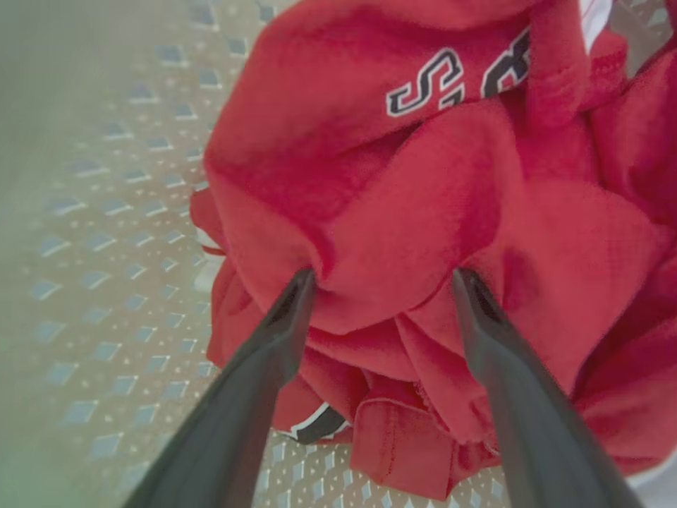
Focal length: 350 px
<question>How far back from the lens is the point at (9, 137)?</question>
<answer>The depth is 7.4 inches.</answer>
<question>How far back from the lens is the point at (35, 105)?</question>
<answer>The depth is 7.3 inches.</answer>
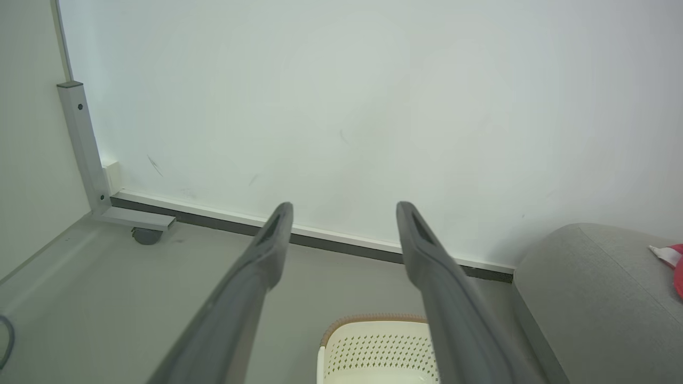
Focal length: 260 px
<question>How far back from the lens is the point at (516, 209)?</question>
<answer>The depth is 28.1 inches.</answer>
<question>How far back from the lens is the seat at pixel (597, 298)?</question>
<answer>The depth is 19.0 inches.</answer>
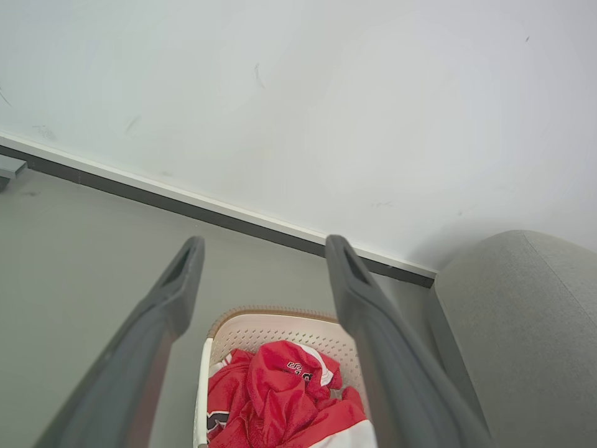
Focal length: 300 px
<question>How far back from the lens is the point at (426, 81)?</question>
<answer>The depth is 22.7 inches.</answer>
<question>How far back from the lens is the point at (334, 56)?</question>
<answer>The depth is 21.1 inches.</answer>
